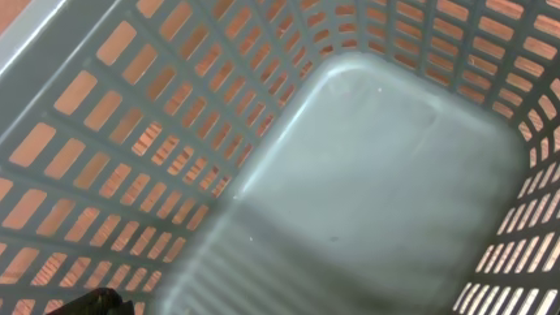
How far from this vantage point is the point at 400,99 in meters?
0.363

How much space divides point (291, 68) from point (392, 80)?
9.1cm

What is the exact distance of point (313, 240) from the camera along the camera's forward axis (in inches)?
13.67

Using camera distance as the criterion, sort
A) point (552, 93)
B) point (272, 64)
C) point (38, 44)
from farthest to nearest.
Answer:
point (272, 64) > point (552, 93) > point (38, 44)

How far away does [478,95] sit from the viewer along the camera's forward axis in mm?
328

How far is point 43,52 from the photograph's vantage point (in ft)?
0.639

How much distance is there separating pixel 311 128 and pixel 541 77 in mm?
185

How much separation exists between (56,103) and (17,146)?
28 millimetres

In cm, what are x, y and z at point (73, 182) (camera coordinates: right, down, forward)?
(-11.1, 1.4, 24.3)

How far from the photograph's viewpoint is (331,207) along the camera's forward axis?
0.352 m

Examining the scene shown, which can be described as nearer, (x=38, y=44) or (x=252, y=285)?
(x=38, y=44)

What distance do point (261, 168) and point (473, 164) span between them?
0.179m

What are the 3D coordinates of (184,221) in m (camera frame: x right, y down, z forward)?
(-0.075, 0.051, 0.346)

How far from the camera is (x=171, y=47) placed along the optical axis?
9.86 inches

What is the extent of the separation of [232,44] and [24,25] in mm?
126

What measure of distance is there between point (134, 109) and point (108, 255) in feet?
0.346

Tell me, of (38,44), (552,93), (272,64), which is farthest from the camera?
(272,64)

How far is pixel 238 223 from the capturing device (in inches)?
14.42

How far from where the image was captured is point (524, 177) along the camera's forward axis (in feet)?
1.038

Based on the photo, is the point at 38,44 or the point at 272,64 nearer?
the point at 38,44

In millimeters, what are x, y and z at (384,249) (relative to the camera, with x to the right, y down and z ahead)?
(84, 74, 330)

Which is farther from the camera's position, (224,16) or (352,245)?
(352,245)

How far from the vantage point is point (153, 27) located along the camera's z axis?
0.231 m
